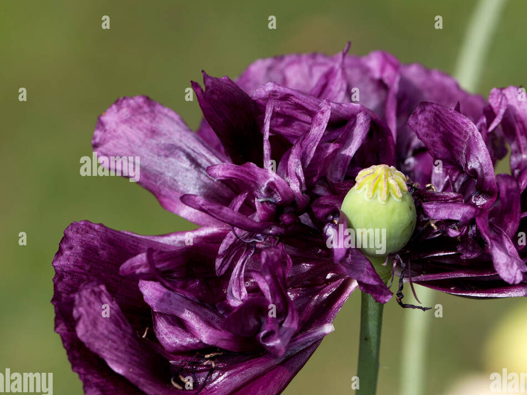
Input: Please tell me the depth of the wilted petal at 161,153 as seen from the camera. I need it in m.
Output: The camera is 0.215 meters from the wilted petal at 161,153.
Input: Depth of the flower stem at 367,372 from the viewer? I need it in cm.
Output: Roughly 20.0 centimeters from the viewpoint.
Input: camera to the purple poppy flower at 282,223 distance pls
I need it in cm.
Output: The depth is 19.5 centimeters.
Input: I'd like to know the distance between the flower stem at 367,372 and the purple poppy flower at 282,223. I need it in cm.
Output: My estimate is 2.9 centimeters.
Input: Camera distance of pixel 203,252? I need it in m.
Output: The depth is 0.203 meters.
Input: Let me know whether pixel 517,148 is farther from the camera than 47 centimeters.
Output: No.
